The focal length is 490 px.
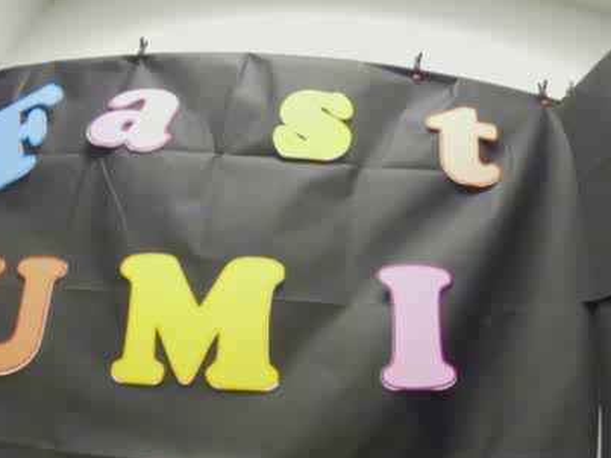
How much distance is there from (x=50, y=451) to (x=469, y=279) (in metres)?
1.032

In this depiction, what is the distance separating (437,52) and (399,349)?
3.649 ft

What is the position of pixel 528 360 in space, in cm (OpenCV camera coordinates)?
(48.8, 31.7, 95.6)

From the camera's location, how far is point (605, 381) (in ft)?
2.900

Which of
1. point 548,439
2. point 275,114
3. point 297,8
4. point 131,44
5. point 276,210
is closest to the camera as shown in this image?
point 548,439

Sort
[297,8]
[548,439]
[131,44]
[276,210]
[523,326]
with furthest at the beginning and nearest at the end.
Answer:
[297,8] > [131,44] > [276,210] > [523,326] > [548,439]

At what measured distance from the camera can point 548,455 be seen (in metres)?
0.845

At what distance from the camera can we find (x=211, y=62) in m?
1.342

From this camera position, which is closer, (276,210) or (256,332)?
(256,332)

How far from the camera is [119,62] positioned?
4.406 feet

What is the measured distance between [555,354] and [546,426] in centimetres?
19.2

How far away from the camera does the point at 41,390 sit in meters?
0.901

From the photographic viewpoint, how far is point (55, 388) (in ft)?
2.976

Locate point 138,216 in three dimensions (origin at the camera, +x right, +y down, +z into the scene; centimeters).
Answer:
(-39.3, -5.3, 111.3)

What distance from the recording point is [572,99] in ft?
4.123

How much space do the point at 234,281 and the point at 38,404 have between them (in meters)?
0.543

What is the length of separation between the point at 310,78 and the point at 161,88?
0.415 metres

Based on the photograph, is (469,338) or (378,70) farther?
(378,70)

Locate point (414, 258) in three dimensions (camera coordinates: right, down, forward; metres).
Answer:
(0.248, 0.075, 1.100)

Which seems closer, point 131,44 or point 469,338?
point 469,338

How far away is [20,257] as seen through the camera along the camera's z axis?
3.426 feet

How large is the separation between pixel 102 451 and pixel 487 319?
91.2 centimetres

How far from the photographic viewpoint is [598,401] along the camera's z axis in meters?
0.888
